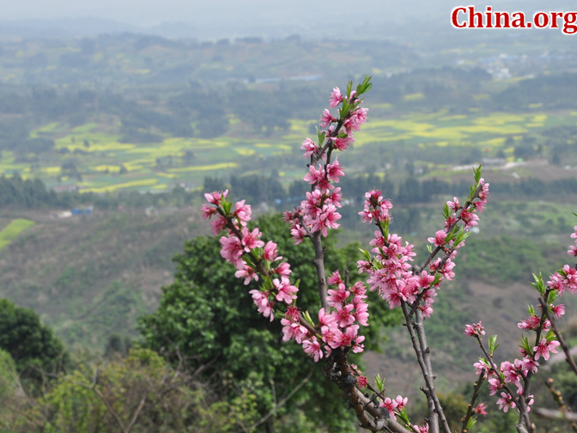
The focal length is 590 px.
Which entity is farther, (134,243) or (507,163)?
(507,163)

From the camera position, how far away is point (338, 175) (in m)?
2.29

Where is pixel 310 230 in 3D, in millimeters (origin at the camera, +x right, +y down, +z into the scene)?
(83, 54, 2239)

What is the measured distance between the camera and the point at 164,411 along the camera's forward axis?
9652mm

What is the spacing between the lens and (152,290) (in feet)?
151

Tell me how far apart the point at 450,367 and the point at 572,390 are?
13.4 meters

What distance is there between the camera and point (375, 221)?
2518 millimetres

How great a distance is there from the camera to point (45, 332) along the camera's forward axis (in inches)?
1050

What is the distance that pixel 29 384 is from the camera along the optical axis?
20438mm

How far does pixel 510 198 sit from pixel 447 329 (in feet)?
100

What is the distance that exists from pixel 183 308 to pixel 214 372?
147 centimetres

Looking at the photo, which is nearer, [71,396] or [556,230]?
[71,396]

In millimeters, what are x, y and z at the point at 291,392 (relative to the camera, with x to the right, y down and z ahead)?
(57, 3437, 11391)

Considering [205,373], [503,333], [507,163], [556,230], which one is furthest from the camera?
[507,163]

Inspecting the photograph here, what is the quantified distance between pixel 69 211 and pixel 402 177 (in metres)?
40.3

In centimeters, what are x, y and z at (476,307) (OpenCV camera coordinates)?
(1196, 585, 3791)

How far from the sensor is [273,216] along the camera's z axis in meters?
13.3

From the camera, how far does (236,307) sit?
1186 cm

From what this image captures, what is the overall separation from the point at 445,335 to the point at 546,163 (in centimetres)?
4450

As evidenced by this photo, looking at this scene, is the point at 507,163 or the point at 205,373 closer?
the point at 205,373

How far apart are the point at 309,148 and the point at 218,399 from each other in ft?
32.4

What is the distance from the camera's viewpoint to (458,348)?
3299 centimetres

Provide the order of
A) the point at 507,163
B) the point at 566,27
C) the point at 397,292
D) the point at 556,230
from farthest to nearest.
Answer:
1. the point at 507,163
2. the point at 556,230
3. the point at 566,27
4. the point at 397,292
